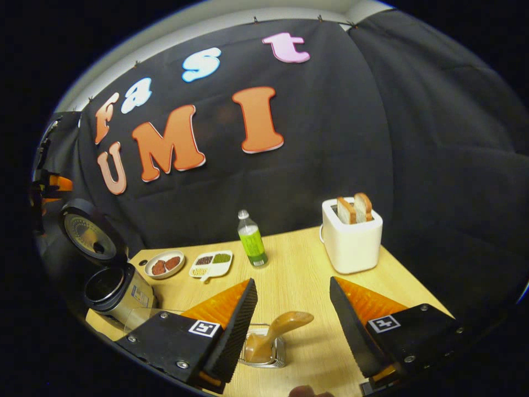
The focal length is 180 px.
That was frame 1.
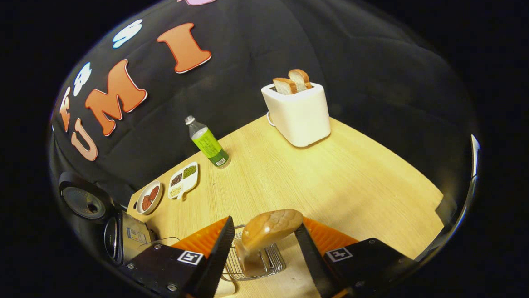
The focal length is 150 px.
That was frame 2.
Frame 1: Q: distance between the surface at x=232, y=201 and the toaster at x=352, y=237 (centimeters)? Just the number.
54.0
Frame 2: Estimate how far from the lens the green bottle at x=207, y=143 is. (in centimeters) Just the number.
41.1
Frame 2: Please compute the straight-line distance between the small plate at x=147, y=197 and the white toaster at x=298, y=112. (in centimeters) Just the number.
75.7
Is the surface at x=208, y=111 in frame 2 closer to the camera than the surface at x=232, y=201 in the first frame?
yep
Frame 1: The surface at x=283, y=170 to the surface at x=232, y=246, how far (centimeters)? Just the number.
42.7
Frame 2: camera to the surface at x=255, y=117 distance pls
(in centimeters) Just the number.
70.9
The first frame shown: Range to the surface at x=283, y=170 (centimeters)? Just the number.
71.0
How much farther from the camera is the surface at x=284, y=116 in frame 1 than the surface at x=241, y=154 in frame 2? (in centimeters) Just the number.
14.7
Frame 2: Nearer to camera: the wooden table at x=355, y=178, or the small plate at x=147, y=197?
wooden table
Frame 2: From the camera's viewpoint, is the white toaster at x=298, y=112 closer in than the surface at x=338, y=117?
yep
